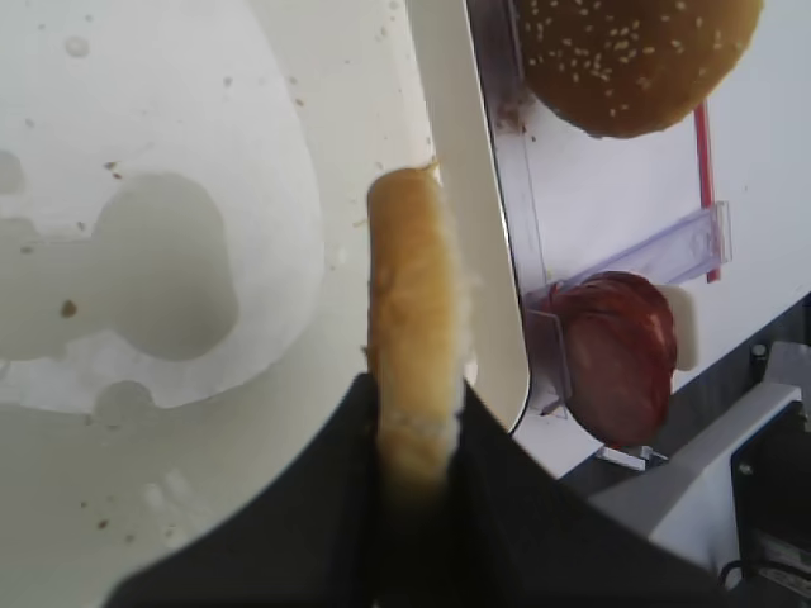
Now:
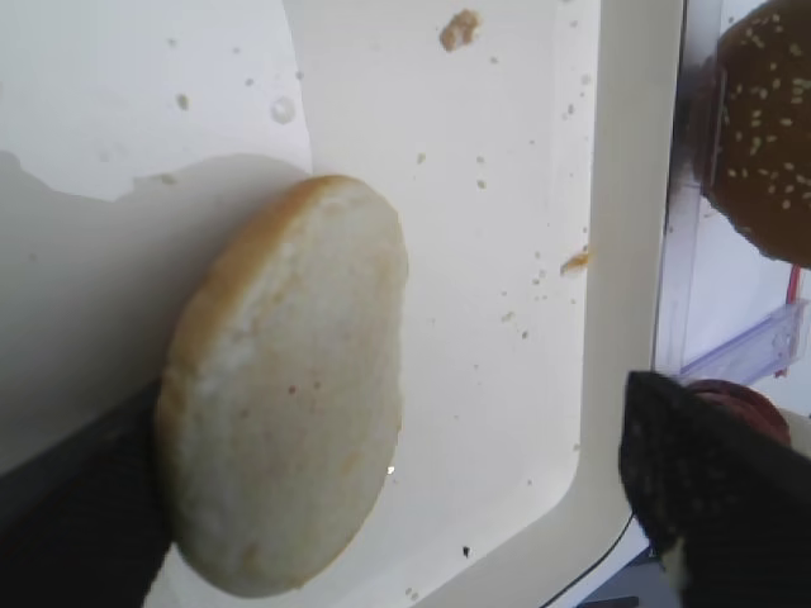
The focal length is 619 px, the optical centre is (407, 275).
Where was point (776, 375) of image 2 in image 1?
[708, 278]
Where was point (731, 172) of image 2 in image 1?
[532, 61]
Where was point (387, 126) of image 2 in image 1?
[187, 55]
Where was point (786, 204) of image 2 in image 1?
[575, 77]
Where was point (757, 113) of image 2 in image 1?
[534, 3]
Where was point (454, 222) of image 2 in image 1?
[279, 137]
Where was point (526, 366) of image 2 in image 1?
hidden
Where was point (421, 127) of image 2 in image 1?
[223, 55]
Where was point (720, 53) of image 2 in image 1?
out of view
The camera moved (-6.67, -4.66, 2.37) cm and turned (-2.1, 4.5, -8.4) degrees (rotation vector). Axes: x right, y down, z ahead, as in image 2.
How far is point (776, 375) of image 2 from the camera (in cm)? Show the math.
Same point in image 1: (708, 278)
Lens distortion: small
Without the rotation = (708, 278) rotated by (2.1, -4.5, 8.4) degrees = (648, 295)
Shift in x = 648 − 776 = -128 px
Pixels from centre = 648 − 407 = 241 px
Depth = (focal length × move right − pixels from centre × move ahead) ÷ shift = (619 × (-6.67) − 241 × 2.37) ÷ (-128) = (-4128.73 − 571.17) ÷ (-128) = -4699.9 ÷ (-128) = 36.7 cm
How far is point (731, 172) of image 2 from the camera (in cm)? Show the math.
Same point in image 1: (532, 61)
Lens distortion: small
Without the rotation = (532, 61) rotated by (2.1, -4.5, 8.4) degrees = (515, 56)
Shift in x = 515 − 731 = -216 px
Pixels from centre = 515 − 407 = 108 px
Depth = (focal length × move right − pixels from centre × move ahead) ÷ shift = (619 × (-6.67) − 108 × 2.37) ÷ (-216) = (-4128.73 − 255.96) ÷ (-216) = -4384.69 ÷ (-216) = 20.3 cm
